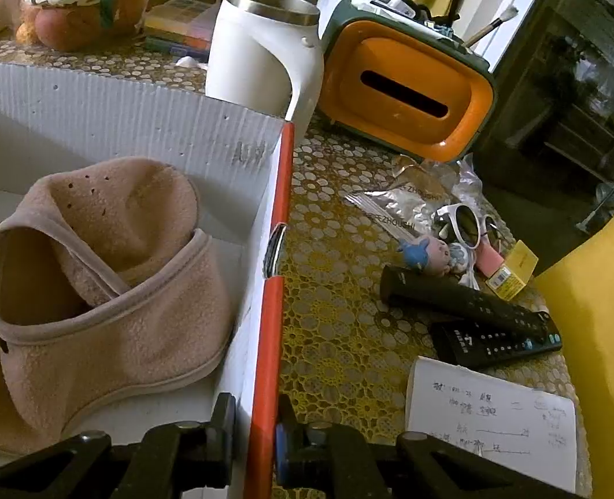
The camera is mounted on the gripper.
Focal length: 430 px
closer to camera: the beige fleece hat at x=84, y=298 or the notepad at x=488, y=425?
The beige fleece hat.

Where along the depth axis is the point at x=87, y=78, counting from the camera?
8 inches.

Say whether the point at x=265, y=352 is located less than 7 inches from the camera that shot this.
Yes.

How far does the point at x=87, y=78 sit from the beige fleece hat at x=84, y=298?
5 inches.

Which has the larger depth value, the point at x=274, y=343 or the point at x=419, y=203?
The point at x=419, y=203.

